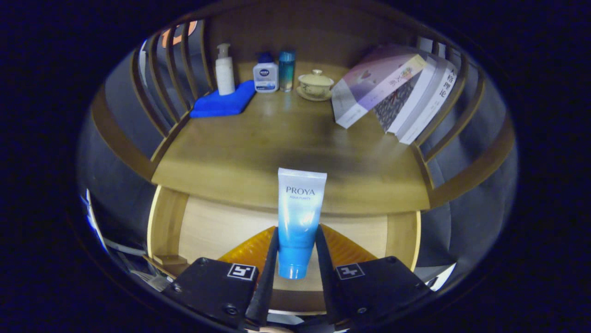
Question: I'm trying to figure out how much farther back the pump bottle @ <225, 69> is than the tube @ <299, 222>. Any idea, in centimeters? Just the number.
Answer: 11.9

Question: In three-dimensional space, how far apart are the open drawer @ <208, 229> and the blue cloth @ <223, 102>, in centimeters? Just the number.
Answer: 31.4

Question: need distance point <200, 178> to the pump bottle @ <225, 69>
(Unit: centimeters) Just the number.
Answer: 30.2

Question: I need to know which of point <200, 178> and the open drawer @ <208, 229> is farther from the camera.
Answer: open drawer @ <208, 229>

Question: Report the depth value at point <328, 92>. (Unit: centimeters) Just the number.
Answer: 30.8

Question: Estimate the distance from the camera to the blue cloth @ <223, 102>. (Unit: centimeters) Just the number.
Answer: 26.4

